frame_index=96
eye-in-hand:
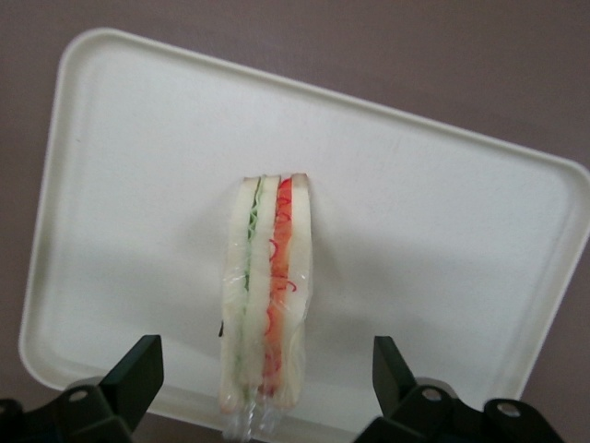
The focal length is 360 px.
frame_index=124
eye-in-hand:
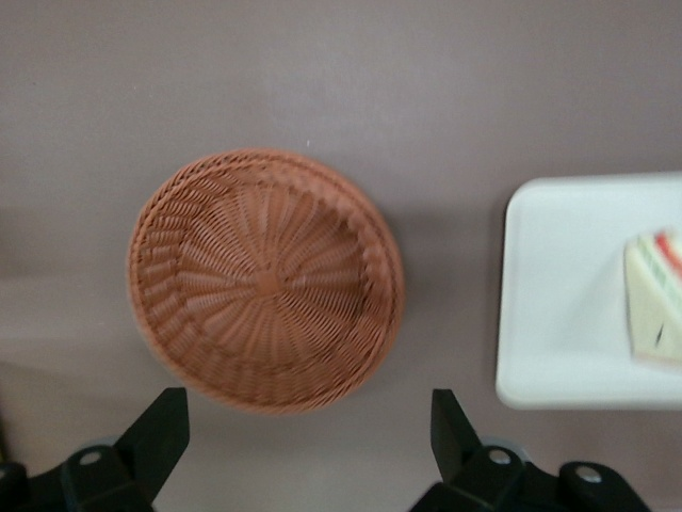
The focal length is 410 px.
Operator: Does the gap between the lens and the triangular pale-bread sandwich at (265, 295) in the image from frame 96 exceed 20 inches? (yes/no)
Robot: no
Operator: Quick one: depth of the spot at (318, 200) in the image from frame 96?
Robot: 10.2 inches or so.
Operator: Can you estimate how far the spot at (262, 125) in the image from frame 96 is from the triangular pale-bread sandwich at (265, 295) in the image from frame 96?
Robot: It's about 4.8 inches.
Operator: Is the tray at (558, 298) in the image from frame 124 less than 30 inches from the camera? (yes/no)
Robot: yes
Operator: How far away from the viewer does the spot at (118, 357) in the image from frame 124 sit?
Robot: It's 20.7 inches away.
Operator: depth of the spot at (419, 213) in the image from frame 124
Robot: Close to 17.9 inches.
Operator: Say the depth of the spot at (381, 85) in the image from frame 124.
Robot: Its depth is about 16.6 inches.
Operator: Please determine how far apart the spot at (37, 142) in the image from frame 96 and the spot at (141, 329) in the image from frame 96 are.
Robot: I get 6.2 inches.
